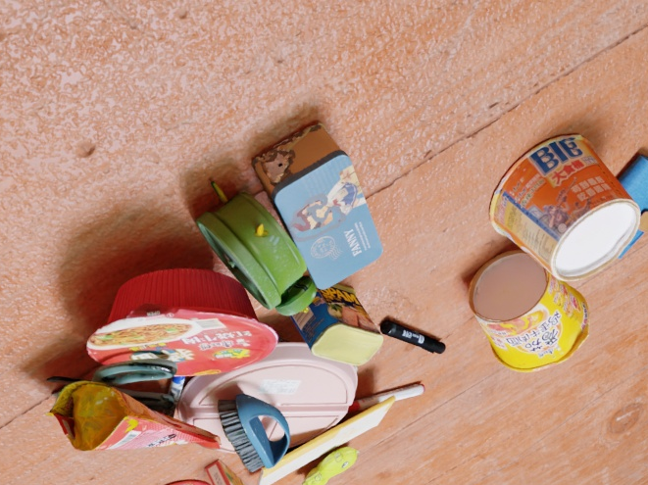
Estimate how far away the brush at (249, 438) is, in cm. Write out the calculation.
Edge pixels: (236, 395), (277, 462)
Physical size parallel to the image plane ~ 9.6 cm
Apparent size = sqrt((277 - 236)**2 + (462 - 395)**2) = 79 px
Focal length ~ 900 px
Distance = focal length * physical size / apparent size = 900 * 9.6 / 79 = 109.4 cm
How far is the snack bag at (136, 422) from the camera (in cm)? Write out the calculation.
Edge pixels: (67, 438), (215, 436)
Physical size parallel to the image plane ~ 16.7 cm
Apparent size = sqrt((215 - 67)**2 + (438 - 436)**2) = 148 px
Distance = focal length * physical size / apparent size = 900 * 16.7 / 148 = 101.6 cm
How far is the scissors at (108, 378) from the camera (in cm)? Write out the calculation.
Edge pixels: (49, 378), (173, 411)
Physical size parallel to the image plane ~ 14.1 cm
Apparent size = sqrt((173 - 49)**2 + (411 - 378)**2) = 128 px
Distance = focal length * physical size / apparent size = 900 * 14.1 / 128 = 99.1 cm
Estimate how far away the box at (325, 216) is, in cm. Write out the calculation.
Edge pixels: (285, 137), (357, 271)
Physical size parallel to the image plane ~ 15.9 cm
Apparent size = sqrt((357 - 285)**2 + (271 - 137)**2) = 152 px
Distance = focal length * physical size / apparent size = 900 * 15.9 / 152 = 94.1 cm
